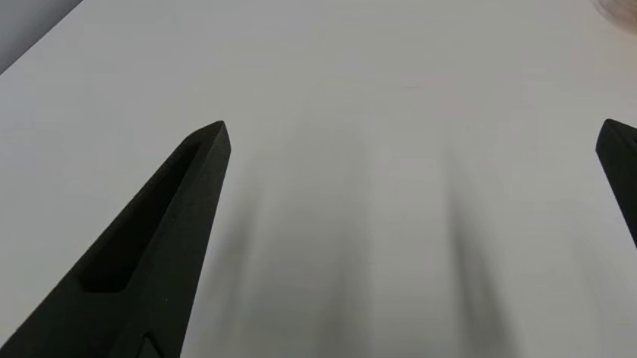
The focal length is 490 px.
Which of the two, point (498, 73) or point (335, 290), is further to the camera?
point (498, 73)

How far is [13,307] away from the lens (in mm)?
216

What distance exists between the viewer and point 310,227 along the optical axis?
0.779 feet

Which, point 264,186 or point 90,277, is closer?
point 90,277

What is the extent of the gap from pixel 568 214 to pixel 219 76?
0.234m

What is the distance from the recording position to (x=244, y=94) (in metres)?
0.320

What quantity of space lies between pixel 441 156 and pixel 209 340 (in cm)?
15.1

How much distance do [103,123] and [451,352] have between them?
0.766 feet

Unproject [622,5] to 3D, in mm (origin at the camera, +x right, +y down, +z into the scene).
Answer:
(272, -156, 399)

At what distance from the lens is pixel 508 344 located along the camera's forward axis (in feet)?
0.614

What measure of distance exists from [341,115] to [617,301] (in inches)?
7.04

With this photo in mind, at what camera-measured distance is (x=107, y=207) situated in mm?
255

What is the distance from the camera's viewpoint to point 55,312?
76mm

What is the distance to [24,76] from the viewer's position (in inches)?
13.56

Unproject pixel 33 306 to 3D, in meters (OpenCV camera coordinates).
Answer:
(-0.114, 0.051, 0.216)

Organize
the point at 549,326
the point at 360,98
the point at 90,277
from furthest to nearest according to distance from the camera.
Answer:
the point at 360,98 → the point at 549,326 → the point at 90,277

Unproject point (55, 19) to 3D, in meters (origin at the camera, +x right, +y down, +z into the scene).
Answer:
(-0.214, -0.132, 0.426)

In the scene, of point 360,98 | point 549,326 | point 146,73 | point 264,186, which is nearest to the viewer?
point 549,326

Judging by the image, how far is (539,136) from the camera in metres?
0.277

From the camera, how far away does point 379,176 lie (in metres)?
0.259

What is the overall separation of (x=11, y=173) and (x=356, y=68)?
0.208m

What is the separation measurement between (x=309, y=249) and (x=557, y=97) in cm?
19.8

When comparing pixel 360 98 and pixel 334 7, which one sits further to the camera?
pixel 334 7
